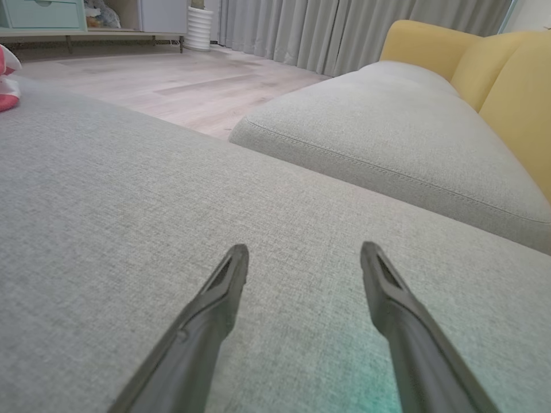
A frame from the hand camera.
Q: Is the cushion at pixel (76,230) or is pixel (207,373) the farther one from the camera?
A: The cushion at pixel (76,230)
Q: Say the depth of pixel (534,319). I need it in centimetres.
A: Roughly 13.4 centimetres
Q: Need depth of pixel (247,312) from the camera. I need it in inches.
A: Roughly 4.4 inches
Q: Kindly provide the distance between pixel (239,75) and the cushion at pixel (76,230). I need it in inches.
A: Roughly 99.3 inches
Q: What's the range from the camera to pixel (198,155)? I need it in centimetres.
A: Roughly 23.8 centimetres
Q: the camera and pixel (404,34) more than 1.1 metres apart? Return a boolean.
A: True
